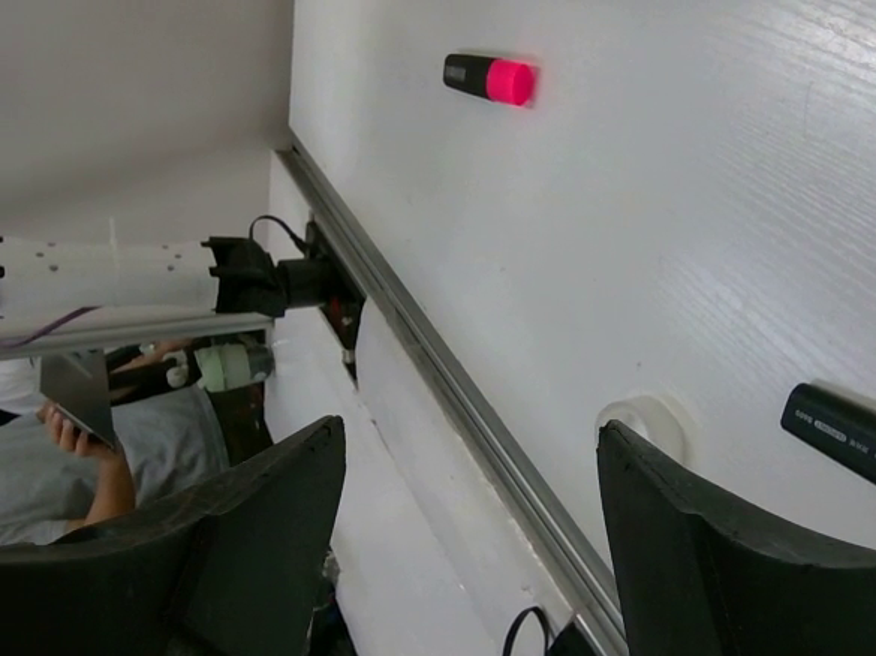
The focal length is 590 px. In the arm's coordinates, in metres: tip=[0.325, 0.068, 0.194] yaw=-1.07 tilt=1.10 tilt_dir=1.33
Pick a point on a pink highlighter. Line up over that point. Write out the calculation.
Pink highlighter: at (494, 78)
Spot straight below the gripper: (831, 347)
Gap right in the picture: about -0.227 m
Gap up in the picture: about 0.146 m
Picture right, in the arm's axes = (cos(yaw), sin(yaw)) = (cos(-1.07), sin(-1.07)) = (0.480, -0.877)
Picture up, in the arm's axes = (-sin(yaw), cos(yaw)) = (0.877, 0.480)
Move = gap right * picture right + gap up * picture up = -0.227 * (0.480, -0.877) + 0.146 * (0.877, 0.480) = (0.019, 0.269) m
Target = tip + move = (0.325, 0.068) + (0.019, 0.269) = (0.344, 0.337) m
Distance to move = sqrt(0.019^2 + 0.269^2) = 0.270 m
Lined up already (within 0.02 m)? 0.270 >= 0.02, so no
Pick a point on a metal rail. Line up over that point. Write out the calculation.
Metal rail: at (563, 547)
Spot straight below the gripper: (831, 347)
Gap right in the picture: about -0.173 m
Gap up in the picture: about -0.180 m
Picture right, in the arm's axes = (cos(yaw), sin(yaw)) = (cos(-1.07), sin(-1.07)) = (0.480, -0.877)
Picture up, in the arm's axes = (-sin(yaw), cos(yaw)) = (0.877, 0.480)
Move = gap right * picture right + gap up * picture up = -0.173 * (0.480, -0.877) + (-0.180) * (0.877, 0.480) = (-0.241, 0.065) m
Target = tip + move = (0.325, 0.068) + (-0.241, 0.065) = (0.084, 0.133) m
Distance to move = sqrt((-0.241)^2 + 0.065^2) = 0.250 m
Lined up already (within 0.02 m)? 0.250 >= 0.02, so no
